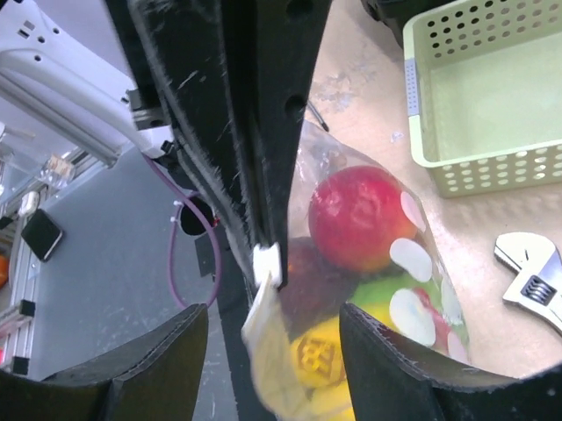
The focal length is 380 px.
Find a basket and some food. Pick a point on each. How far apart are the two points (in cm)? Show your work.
Basket: pixel (524, 66), depth ≈ 43.3 cm
Food: pixel (358, 219), depth ≈ 21.7 cm
Offset in the image plane ≈ 29.5 cm
Depth offset = 43.3 − 21.7 = 21.6 cm
Distance = √(offset in the image plane² + depth offset²) = √(29.5² + 21.6²) = 36.6 cm
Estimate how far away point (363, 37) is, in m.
0.59
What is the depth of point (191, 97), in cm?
11.5
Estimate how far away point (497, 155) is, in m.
0.32
